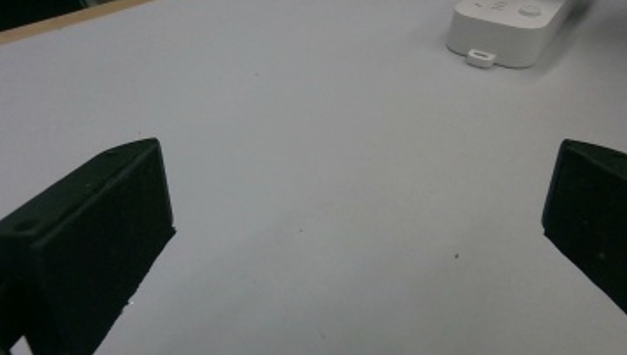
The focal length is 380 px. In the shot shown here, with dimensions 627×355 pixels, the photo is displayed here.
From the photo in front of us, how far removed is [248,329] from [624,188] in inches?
5.26

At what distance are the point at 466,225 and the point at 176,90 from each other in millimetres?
229

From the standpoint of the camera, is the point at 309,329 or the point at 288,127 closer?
the point at 309,329

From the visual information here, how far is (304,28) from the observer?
358 millimetres

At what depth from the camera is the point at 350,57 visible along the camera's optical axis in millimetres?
311

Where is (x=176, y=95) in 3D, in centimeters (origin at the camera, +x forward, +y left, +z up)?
(29.0, 10.2, 6.2)

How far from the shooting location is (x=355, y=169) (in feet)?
0.705

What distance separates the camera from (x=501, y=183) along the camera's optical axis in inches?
7.78

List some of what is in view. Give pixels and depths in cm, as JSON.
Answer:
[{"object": "strip", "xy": [503, 25], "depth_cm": 26.3}]

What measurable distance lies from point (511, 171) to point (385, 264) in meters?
0.094

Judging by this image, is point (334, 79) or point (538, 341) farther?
point (334, 79)

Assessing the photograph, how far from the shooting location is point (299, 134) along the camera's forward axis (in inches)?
9.54

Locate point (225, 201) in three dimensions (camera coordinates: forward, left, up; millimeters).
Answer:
(206, 46, -13)

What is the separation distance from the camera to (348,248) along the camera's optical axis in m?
0.177

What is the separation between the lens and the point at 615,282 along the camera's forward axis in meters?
0.069

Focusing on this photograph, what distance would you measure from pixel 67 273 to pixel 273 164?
0.163m

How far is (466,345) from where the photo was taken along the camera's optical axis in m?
0.141
